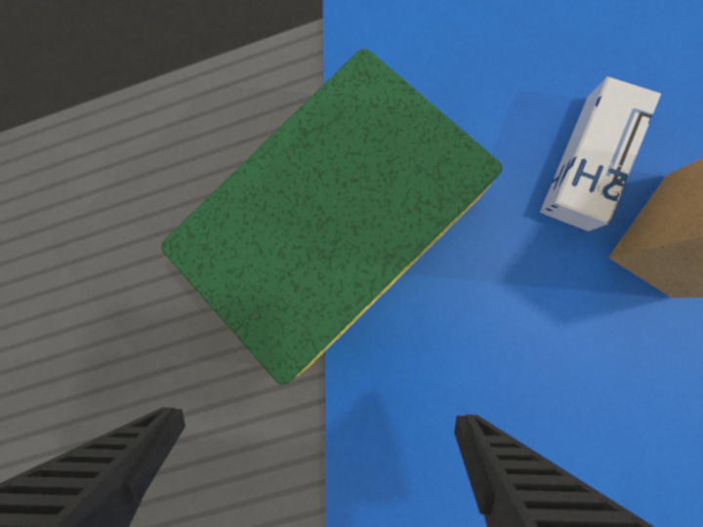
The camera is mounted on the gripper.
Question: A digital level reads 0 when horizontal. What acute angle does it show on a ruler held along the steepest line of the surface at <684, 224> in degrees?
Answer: 90

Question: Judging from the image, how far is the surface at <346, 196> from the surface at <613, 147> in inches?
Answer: 4.2

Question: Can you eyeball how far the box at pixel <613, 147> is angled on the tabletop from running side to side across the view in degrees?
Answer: 66

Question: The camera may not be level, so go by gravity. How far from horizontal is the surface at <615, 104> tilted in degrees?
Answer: 0

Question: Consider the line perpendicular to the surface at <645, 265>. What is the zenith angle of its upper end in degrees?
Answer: 90

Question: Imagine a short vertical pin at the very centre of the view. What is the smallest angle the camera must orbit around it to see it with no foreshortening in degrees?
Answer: 81

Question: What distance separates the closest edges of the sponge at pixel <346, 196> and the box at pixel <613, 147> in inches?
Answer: 1.0

